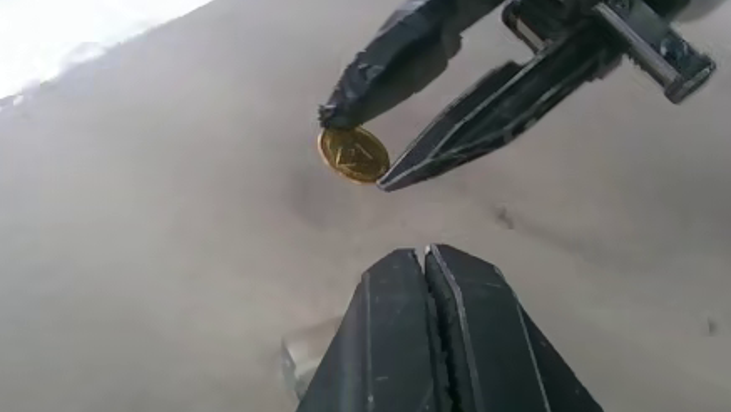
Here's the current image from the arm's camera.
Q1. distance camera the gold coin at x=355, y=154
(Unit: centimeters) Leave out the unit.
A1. 19.6

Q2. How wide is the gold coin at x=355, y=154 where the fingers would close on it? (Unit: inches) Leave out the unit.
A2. 0.9

